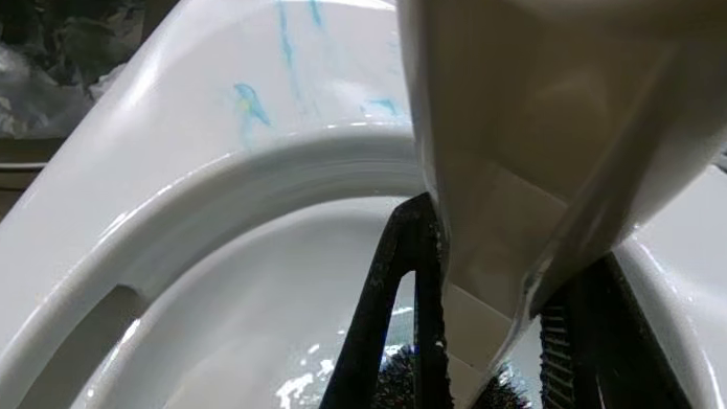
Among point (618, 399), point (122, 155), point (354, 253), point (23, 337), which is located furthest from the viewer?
point (354, 253)

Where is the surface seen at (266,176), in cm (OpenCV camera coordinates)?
(-4.6, -1.4, 32.8)

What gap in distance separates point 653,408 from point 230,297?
1.036 ft

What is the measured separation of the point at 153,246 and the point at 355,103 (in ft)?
0.378

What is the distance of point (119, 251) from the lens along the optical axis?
30.7cm

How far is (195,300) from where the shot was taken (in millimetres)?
360

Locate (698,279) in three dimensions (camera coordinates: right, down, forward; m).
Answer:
(0.140, 0.031, 0.268)

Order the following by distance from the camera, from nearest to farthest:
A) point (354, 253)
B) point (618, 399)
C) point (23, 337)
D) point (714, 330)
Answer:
point (618, 399) < point (714, 330) < point (23, 337) < point (354, 253)

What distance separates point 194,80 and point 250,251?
9.2 centimetres

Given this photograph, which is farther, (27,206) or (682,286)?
(27,206)

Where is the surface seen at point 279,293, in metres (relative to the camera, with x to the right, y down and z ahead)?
(-0.047, 0.050, 0.385)

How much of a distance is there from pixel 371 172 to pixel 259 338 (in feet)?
0.408

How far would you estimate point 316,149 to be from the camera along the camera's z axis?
32.2cm

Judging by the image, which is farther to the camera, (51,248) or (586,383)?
(51,248)

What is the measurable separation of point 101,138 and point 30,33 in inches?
11.99

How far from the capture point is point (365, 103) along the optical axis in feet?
1.037

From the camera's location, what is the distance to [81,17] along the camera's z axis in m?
0.601

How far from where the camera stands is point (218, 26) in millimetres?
341

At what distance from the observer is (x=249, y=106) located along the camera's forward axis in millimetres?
322

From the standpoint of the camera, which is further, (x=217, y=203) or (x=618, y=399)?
(x=217, y=203)

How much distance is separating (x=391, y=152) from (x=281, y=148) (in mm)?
51

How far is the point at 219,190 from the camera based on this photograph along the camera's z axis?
12.64 inches

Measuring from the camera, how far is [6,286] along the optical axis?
0.972 feet
